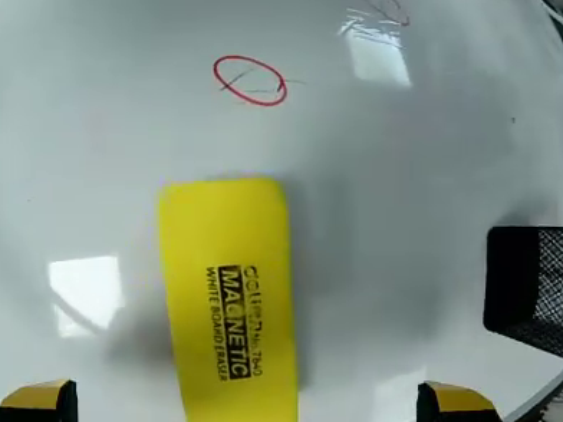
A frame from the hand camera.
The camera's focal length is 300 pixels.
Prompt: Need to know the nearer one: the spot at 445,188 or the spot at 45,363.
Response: the spot at 45,363

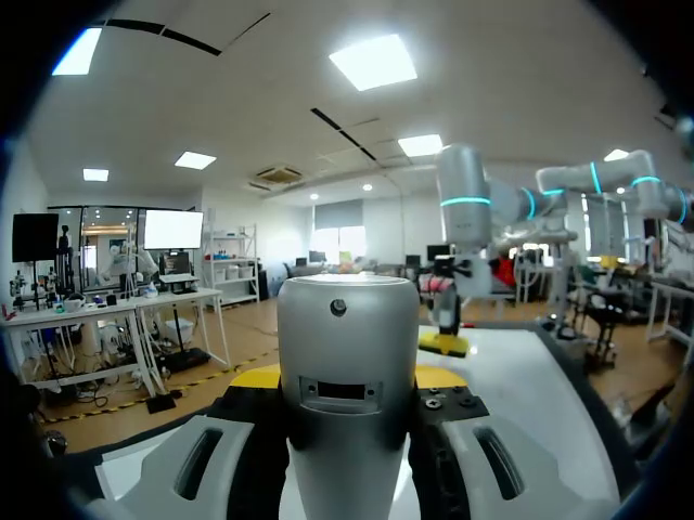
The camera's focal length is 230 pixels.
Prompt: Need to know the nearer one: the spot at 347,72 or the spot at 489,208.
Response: the spot at 489,208

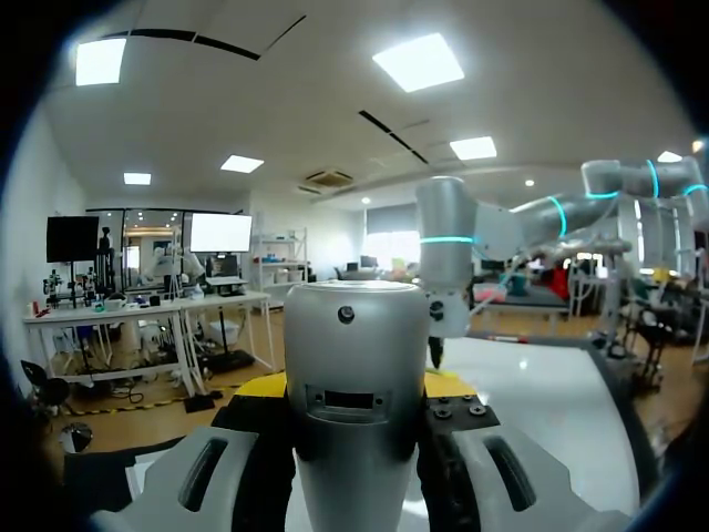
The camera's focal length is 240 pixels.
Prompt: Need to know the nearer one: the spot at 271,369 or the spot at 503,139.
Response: the spot at 271,369

